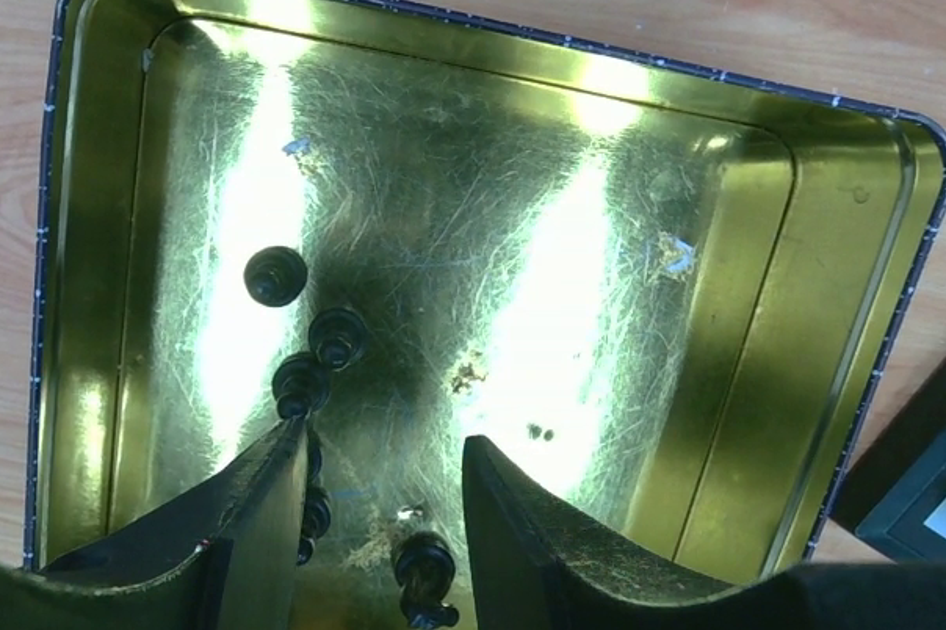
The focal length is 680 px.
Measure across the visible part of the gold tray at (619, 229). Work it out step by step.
Real span ≈ 16.9 cm
Edges: (38, 297), (839, 469)
Apparent span = √((839 − 38)² + (469 − 297)²) = 819 px
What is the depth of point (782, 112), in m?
0.142
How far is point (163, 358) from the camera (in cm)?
18.4
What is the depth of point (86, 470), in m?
0.172
